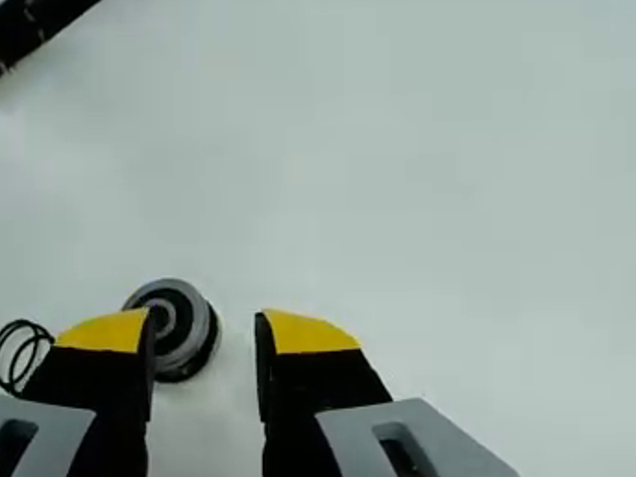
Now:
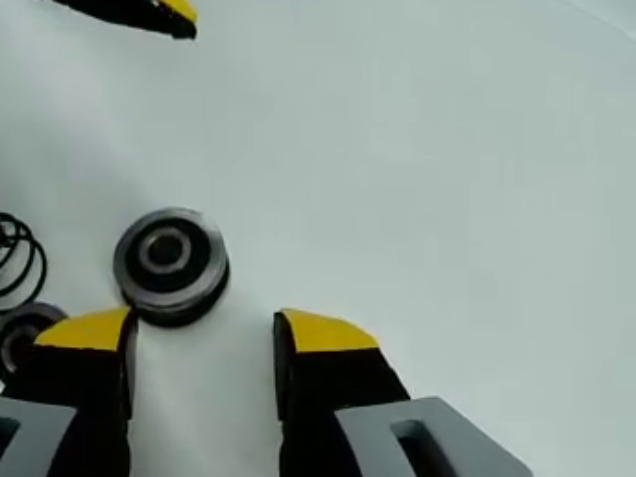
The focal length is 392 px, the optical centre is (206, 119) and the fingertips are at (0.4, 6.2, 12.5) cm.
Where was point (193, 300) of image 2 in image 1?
[187, 355]
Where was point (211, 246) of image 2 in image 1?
[194, 308]
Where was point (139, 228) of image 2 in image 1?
[133, 302]
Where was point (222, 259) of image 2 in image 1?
[206, 315]
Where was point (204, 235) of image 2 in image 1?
[186, 299]
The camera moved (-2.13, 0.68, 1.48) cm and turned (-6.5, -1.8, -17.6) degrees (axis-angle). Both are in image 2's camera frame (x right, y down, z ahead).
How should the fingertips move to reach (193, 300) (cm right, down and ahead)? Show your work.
In image 1: (187, 355)
Lens distortion: too large to triangulate
Depth by eye ≈ 12.1 cm
Right of the camera ≈ -0.4 cm
Down from the camera ≈ 6.0 cm
From the fingertips = (right, down, depth) − fingertips = (-0.4, 6.0, 12.1) − (0.4, 6.2, 12.5) = (-0.8, -0.2, -0.4) cm
Between the fingers? yes
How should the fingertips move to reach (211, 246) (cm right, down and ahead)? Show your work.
In image 1: (194, 308)
Lens distortion: too large to triangulate
Depth by eye ≈ 13.2 cm
Right of the camera = (x − centre x) × depth ÷ focal length = (211 − 206) × 13.2 ÷ 392 = 0.2 cm
Down from the camera = (y − centre y) × depth ÷ focal length = (246 − 119) × 13.2 ÷ 392 = 4.3 cm
From the fingertips = (right, down, depth) − fingertips = (0.2, 4.3, 13.2) − (0.4, 6.2, 12.5) = (-0.2, -1.9, 0.7) cm
Between the fingers? maybe
